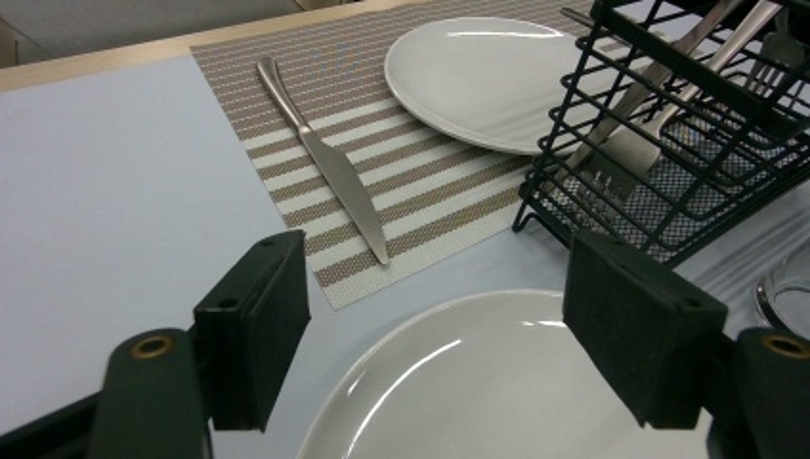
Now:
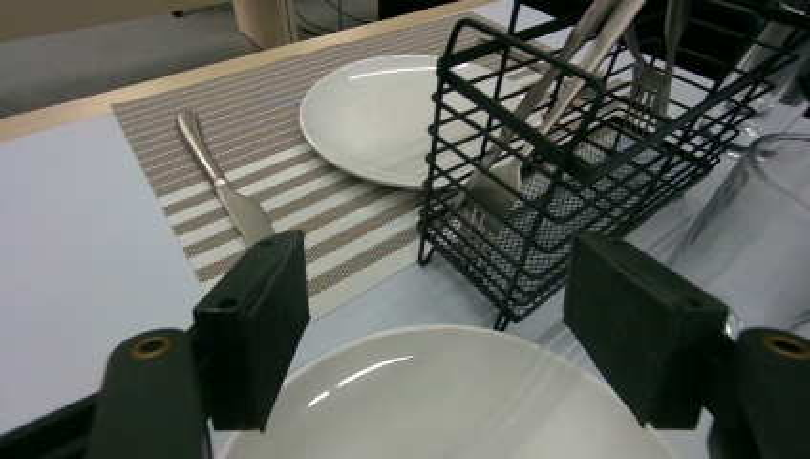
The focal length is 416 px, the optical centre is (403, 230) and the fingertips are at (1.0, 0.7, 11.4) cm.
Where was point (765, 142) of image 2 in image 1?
out of view
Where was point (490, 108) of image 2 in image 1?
[658, 53]
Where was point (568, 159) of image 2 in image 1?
[766, 110]
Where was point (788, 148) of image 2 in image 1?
out of view
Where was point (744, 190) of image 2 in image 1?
out of view
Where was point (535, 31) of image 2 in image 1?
out of view
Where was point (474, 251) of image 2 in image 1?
[590, 216]
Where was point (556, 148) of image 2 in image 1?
[750, 97]
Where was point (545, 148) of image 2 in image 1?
[734, 97]
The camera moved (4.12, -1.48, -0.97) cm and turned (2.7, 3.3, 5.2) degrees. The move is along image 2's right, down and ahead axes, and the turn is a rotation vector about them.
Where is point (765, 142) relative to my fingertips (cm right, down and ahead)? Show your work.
In image 1: out of view, so can't triangulate
Depth ≈ 17.4 cm
Right of the camera ≈ 15.3 cm
Down from the camera ≈ -3.7 cm
Offset = (right, down, depth) − fingertips = (15.3, -3.7, 17.4) − (1.0, 0.7, 11.4) = (14.3, -4.4, 6.0) cm
Between the fingers? no
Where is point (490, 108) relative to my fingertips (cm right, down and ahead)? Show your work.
In image 1: (658, 53)
Lens distortion: small
Without the rotation = (658, 53) rotated by (-2.7, -3.3, -5.2) degrees = (607, 61)
Shift in x = 607 − 490 = 117 px
Pixels from centre = 607 − 403 = 204 px
Depth = (focal length × move right − pixels from centre × move ahead) ÷ shift = (416 × 4.12 − 204 × (-0.97)) ÷ 117 = (1713.92 − (-197.88)) ÷ 117 = 1911.8 ÷ 117 = 16.3 cm
Right of the camera = (x − centre x) × depth ÷ focal length = (490 − 403) × 16.3 ÷ 416 = 3.4 cm
Down from the camera = (y − centre y) × depth ÷ focal length = (108 − 230) × 16.3 ÷ 416 = -4.8 cm
Offset = (right, down, depth) − fingertips = (3.4, -4.8, 16.3) − (1.0, 0.7, 11.4) = (2.4, -5.5, 4.9) cm
Between the fingers? no
